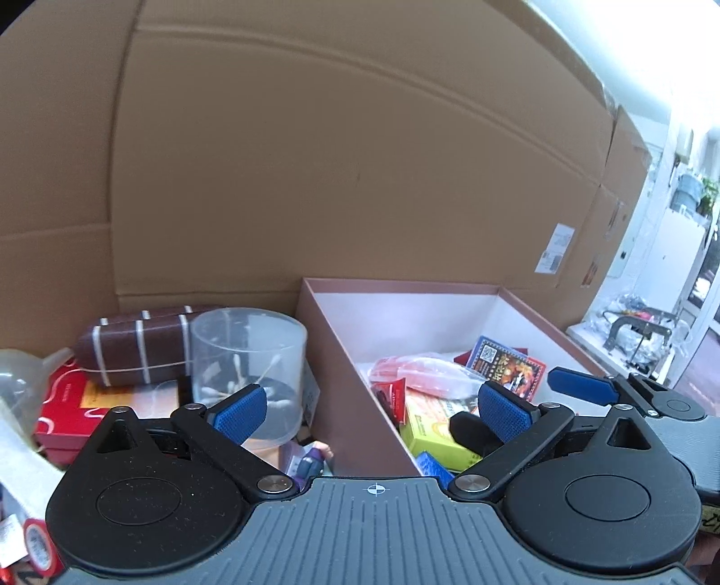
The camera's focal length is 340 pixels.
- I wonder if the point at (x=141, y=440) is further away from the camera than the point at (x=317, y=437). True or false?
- False.
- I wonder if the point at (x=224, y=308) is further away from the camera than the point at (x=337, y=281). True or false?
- False.
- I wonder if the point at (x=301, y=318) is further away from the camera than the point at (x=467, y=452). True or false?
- True.
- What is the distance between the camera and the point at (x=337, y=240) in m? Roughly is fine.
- 0.32 m.
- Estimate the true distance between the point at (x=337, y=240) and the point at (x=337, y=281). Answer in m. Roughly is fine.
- 0.04 m.
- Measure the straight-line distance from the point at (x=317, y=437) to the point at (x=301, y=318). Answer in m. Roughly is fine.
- 0.11 m.
